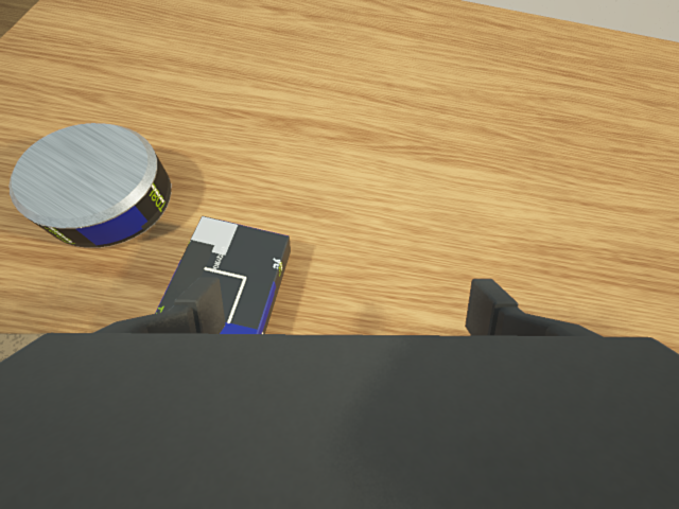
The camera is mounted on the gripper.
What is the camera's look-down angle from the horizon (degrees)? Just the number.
64
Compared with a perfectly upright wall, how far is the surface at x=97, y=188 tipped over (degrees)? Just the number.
90
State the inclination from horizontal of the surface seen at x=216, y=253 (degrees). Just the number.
0
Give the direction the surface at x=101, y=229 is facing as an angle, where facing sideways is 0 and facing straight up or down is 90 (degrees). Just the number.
0
